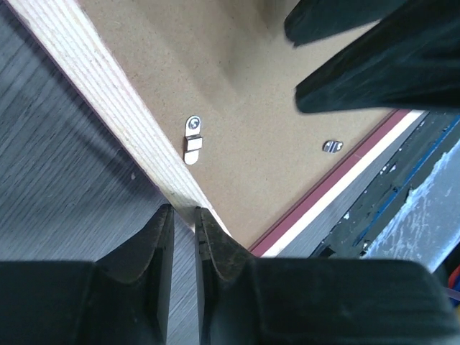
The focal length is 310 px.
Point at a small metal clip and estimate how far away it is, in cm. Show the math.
Location: (192, 123)
Edges: (192, 164), (194, 116)
Size in the image = √((194 - 192)² + (164 - 116)²) = 48 px
Physical size ≈ 2.3 cm
Depth = focal length × physical size / size in the image = 310 × 2.3 / 48 = 14.9 cm
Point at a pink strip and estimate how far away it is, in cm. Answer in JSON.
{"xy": [396, 116], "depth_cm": 22.5}
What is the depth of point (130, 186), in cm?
14.7
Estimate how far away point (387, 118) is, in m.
0.227
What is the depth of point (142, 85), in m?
0.120
